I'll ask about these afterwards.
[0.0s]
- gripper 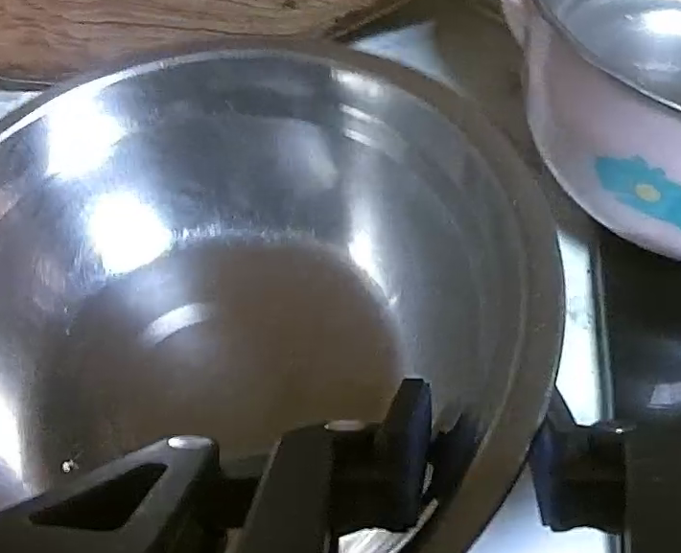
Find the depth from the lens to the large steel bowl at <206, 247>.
approximately 8.1 inches
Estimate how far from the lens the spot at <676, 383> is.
approximately 7.1 inches
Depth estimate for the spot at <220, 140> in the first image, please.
approximately 7.8 inches
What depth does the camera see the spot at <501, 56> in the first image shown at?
approximately 10.6 inches
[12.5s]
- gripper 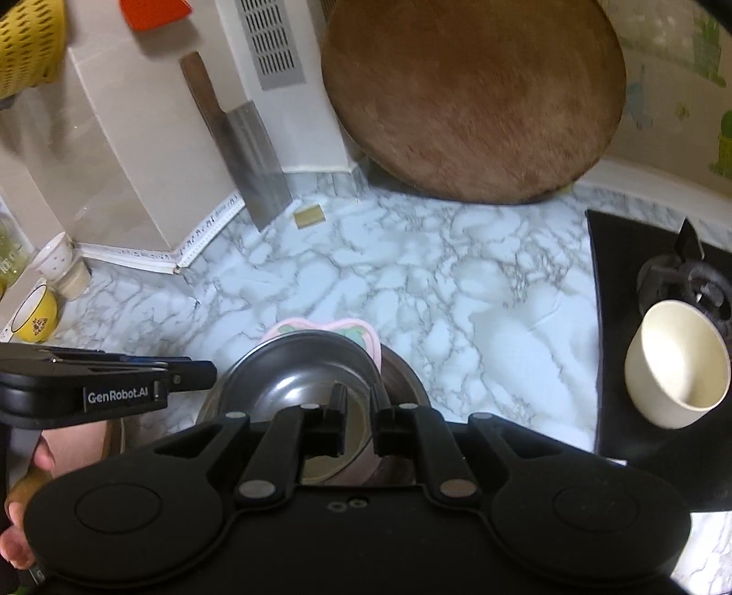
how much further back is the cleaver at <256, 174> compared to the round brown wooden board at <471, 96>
approximately 5.8 inches
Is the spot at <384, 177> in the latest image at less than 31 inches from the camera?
yes
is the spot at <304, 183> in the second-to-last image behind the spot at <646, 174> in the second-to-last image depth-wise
yes
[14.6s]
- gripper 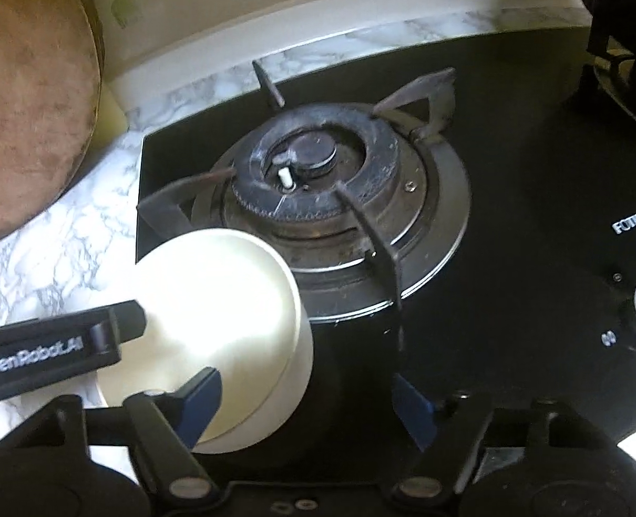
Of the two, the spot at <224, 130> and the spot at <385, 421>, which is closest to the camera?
the spot at <385, 421>
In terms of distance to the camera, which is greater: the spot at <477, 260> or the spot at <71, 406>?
the spot at <477, 260>
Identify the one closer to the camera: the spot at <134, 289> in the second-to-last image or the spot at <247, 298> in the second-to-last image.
the spot at <247, 298> in the second-to-last image
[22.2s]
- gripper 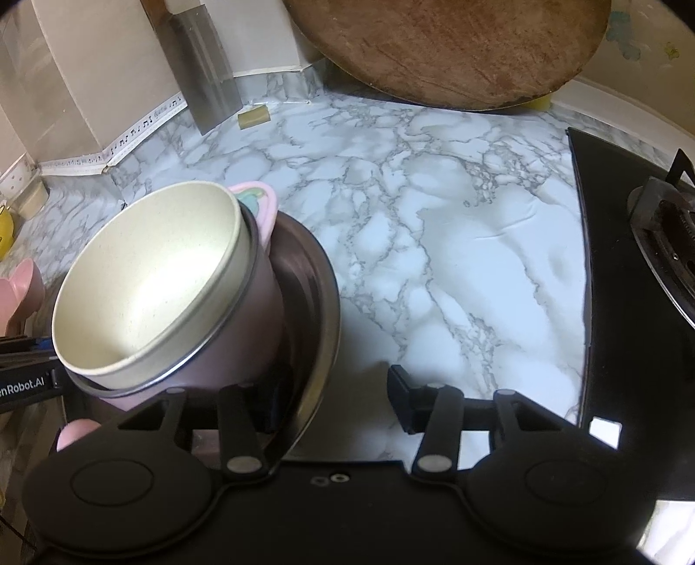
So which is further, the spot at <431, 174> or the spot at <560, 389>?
the spot at <431, 174>
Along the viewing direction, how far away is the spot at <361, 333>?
approximately 7.6 inches
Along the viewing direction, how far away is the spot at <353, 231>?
approximately 9.5 inches
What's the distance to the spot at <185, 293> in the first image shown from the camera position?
approximately 7.9 inches
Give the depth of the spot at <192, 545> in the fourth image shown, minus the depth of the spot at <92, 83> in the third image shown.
-10.2 inches
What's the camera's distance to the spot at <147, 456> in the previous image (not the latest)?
approximately 2.4 inches
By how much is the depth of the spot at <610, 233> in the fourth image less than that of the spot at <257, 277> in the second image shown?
9.4 inches
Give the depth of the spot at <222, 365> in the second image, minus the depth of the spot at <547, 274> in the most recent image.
6.1 inches
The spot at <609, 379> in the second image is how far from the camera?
approximately 9.8 inches
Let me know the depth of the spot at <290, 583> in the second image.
approximately 1.4 inches
